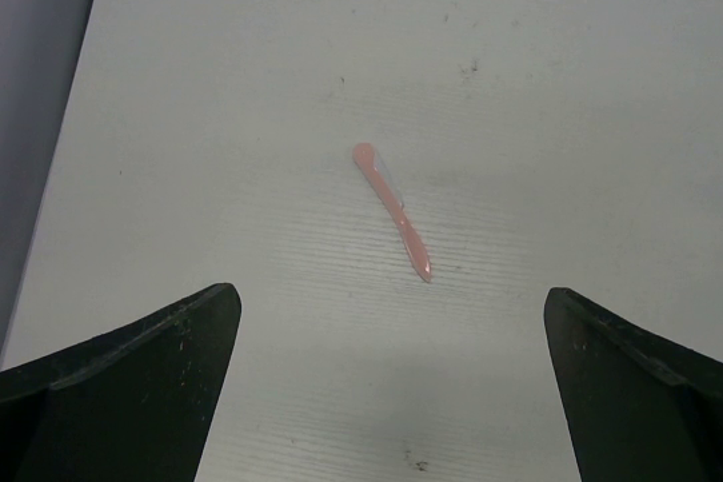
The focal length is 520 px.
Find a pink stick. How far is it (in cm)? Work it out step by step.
Location: (392, 212)
Opposite edges: (359, 145), (432, 275)
Size in the image = √((432 − 359)² + (275 − 145)²) = 149 px
Actual size ≈ 10.4 cm
Depth = focal length × actual size ÷ size in the image = 520 × 10.4 ÷ 149 = 36.3 cm
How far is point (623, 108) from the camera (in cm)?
36.9
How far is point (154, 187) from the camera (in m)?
0.360
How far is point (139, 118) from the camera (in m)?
0.368
